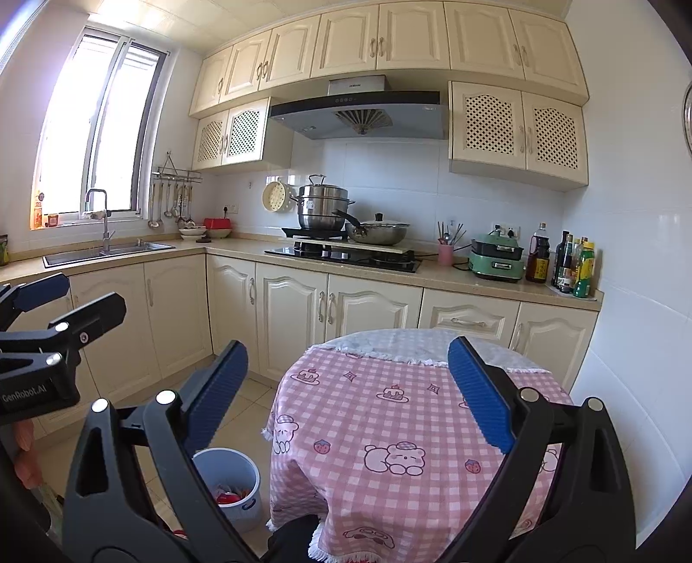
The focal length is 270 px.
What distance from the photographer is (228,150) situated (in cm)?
160.0

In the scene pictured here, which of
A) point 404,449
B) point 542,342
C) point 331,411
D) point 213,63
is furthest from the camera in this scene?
point 213,63

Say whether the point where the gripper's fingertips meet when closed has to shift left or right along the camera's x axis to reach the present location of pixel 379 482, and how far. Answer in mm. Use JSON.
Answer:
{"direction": "right", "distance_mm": 36}

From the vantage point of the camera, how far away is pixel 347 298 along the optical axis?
3.737 feet

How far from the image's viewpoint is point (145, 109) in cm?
126.4

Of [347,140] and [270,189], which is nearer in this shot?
[347,140]

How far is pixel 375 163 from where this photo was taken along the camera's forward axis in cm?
158.5

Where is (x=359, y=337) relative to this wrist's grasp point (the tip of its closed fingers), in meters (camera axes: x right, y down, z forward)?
(0.026, 0.140, 0.519)

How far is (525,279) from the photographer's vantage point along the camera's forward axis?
112.5cm

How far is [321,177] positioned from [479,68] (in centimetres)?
100.4

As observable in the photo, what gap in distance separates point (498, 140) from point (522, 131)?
15.2 cm

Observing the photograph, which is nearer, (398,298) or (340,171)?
(398,298)

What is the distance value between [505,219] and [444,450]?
4.672ft

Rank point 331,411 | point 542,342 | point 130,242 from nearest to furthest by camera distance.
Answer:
1. point 331,411
2. point 542,342
3. point 130,242

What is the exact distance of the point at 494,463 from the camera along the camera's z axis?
24.3 centimetres

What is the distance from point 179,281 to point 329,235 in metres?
0.878

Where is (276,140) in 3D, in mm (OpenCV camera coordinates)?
(-477, -831, 1593)

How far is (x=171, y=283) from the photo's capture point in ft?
3.951

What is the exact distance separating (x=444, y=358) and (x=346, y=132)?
1448 millimetres

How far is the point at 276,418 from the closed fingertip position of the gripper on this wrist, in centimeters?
31.8

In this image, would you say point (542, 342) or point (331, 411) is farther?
point (542, 342)

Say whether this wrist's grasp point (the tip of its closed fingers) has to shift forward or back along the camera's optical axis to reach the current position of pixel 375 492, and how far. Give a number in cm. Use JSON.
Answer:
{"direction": "forward", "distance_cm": 9.2}

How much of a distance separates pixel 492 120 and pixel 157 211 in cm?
215.3

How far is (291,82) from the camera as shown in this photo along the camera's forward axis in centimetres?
124.6

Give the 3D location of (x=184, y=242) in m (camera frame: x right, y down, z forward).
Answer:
(-1.077, -0.155, 1.521)

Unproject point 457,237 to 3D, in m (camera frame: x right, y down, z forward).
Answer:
(0.632, -0.168, 1.447)

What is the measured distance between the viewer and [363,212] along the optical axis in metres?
1.650
